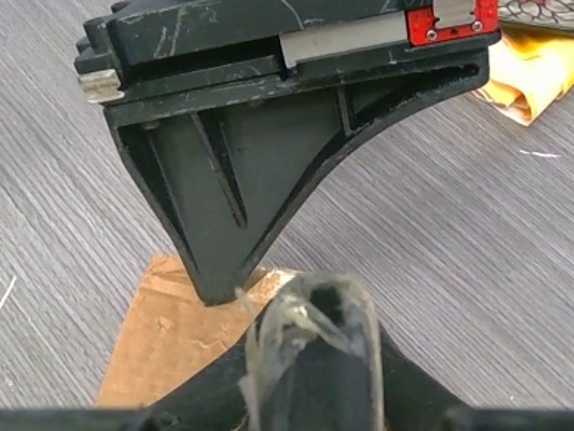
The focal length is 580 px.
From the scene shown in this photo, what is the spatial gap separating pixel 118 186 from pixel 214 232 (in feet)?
0.484

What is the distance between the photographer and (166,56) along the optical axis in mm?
133

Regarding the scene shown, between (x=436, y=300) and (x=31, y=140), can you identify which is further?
(x=31, y=140)

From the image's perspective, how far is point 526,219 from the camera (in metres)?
0.303

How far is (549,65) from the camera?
0.334 meters

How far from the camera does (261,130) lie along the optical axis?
16.7 cm

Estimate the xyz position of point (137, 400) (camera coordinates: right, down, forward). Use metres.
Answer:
(-0.047, 0.058, 0.181)

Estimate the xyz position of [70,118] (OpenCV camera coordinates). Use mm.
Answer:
(-123, -55, 341)

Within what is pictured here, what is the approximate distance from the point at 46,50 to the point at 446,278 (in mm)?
276

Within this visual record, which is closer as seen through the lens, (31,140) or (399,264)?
(399,264)

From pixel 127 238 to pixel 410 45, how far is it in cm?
20.6

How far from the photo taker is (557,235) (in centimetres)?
29.8

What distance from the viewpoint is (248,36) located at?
0.424ft

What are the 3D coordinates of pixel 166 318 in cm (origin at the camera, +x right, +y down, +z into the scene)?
(-4.1, 3.5, 19.7)

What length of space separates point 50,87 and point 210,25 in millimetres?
258

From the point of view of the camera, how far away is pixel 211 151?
0.164 meters

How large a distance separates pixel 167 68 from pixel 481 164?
225 mm

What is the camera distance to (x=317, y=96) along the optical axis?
16.0cm

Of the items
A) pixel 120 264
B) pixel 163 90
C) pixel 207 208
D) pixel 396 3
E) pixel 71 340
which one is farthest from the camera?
pixel 120 264

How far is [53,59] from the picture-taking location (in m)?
0.367

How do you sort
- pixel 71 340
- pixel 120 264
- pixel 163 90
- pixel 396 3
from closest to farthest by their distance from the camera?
pixel 396 3 < pixel 163 90 < pixel 71 340 < pixel 120 264

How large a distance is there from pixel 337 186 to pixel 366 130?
0.520ft

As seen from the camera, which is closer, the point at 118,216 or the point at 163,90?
the point at 163,90
